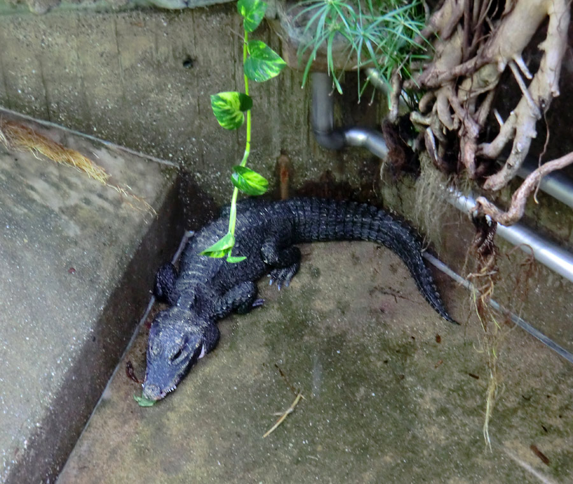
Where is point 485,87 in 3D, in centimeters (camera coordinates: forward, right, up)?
(204, 71, 55)

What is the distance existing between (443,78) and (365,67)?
0.48 m

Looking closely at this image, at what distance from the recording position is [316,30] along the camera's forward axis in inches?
96.7

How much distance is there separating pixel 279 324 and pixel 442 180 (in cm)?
118

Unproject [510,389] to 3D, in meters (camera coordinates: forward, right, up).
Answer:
(2.62, 1.03, -0.68)

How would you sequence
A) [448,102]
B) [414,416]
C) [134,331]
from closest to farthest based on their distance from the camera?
1. [448,102]
2. [414,416]
3. [134,331]

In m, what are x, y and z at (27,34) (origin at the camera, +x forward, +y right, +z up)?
(3.02, -1.37, 1.10)

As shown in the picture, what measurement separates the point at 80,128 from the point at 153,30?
0.75 metres

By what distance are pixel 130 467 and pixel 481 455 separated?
1.49 m

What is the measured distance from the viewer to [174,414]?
8.66 ft

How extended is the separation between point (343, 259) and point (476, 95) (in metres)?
1.51

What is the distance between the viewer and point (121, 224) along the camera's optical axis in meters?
2.98

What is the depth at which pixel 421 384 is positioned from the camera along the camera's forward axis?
2684 millimetres

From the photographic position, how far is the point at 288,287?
3.29m

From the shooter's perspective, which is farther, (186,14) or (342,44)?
(186,14)

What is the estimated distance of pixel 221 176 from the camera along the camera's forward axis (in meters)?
3.43

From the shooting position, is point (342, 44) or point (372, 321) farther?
point (372, 321)

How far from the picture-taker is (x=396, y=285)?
3.20 m

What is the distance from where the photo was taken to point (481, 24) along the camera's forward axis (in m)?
1.99

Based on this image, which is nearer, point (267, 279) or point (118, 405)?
point (118, 405)

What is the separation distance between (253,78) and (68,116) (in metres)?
1.37

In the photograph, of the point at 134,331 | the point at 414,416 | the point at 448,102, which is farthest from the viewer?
the point at 134,331

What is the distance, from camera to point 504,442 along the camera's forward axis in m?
2.42
